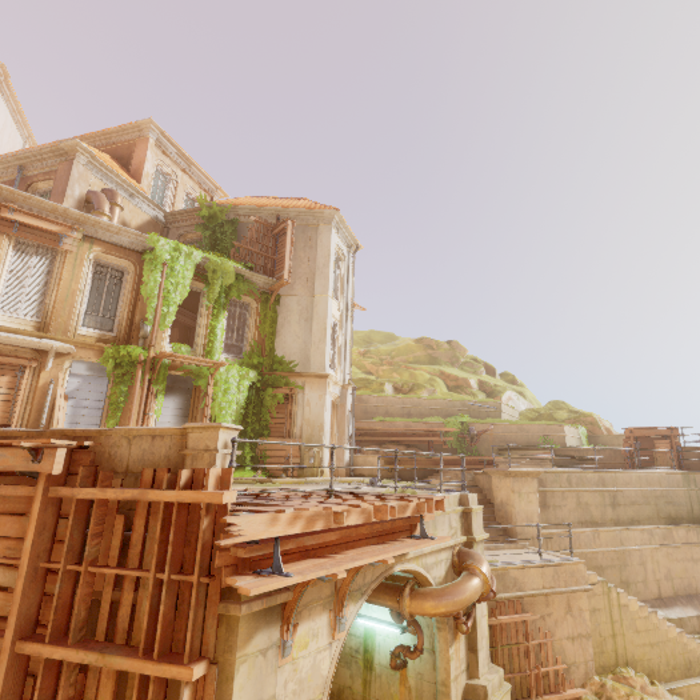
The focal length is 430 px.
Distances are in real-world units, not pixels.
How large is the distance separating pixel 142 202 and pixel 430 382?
73.9 ft

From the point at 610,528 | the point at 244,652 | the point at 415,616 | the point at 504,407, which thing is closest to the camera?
the point at 244,652

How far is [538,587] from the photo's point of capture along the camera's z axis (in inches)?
453

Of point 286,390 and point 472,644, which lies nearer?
point 472,644

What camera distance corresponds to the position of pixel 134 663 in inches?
204

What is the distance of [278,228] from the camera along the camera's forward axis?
69.0ft

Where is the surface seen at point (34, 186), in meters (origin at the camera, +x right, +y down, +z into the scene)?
(-13.30, -6.96, 18.96)

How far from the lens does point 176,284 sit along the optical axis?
57.6 ft

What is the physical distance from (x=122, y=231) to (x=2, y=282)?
4.06 m

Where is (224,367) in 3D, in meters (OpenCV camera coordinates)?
(-5.19, 0.72, 18.33)

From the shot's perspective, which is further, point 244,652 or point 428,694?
point 428,694

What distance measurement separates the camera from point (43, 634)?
5997 mm

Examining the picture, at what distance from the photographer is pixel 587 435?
26.2 metres

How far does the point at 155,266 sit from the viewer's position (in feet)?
55.8

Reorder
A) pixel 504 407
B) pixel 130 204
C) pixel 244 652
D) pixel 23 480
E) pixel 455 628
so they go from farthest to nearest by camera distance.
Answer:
1. pixel 504 407
2. pixel 130 204
3. pixel 455 628
4. pixel 23 480
5. pixel 244 652

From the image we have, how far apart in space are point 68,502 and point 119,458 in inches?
32.9

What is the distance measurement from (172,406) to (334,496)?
37.7 ft

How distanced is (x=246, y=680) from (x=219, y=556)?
5.04 ft

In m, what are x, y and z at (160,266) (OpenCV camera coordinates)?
(-7.31, -3.28, 17.15)

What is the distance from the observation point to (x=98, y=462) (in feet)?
22.2

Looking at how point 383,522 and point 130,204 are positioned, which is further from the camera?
point 130,204

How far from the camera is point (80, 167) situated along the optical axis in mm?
18244

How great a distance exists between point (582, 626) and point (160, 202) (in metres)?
25.5
